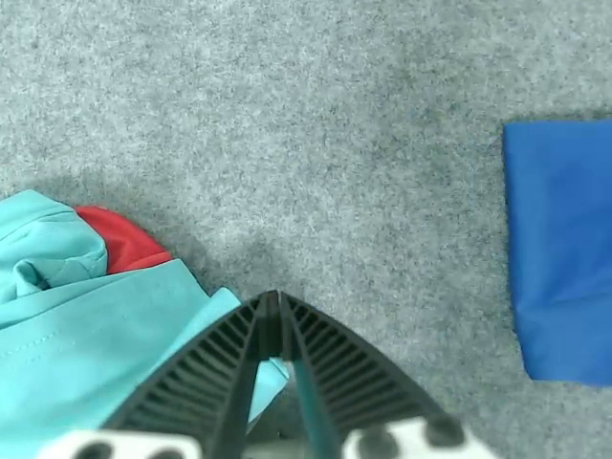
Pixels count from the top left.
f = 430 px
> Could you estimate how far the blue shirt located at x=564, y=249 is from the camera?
24.9 centimeters
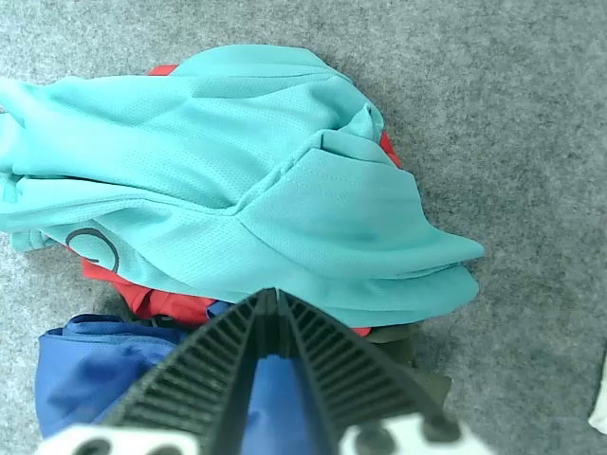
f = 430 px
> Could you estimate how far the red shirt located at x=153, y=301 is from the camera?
24.4 centimeters
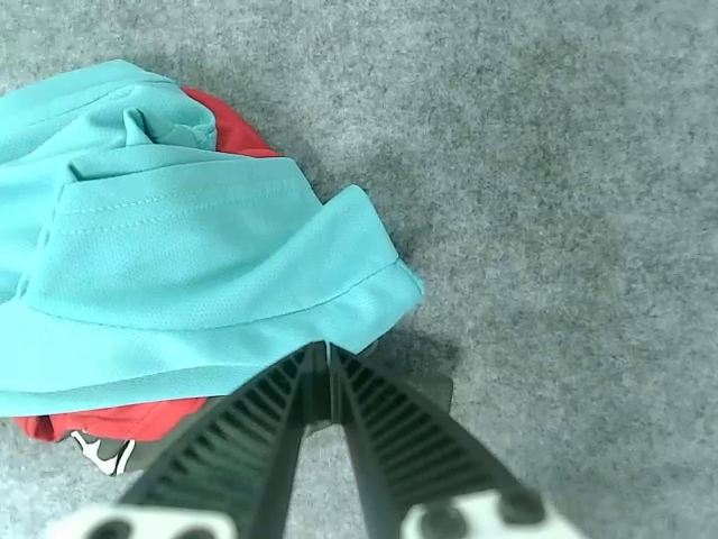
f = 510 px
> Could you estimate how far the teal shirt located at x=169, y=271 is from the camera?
17.6 centimeters
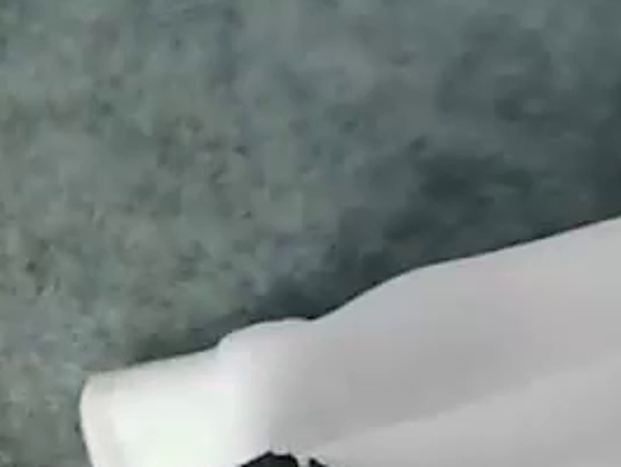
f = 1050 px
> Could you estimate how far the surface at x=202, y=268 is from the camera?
14.0 centimeters
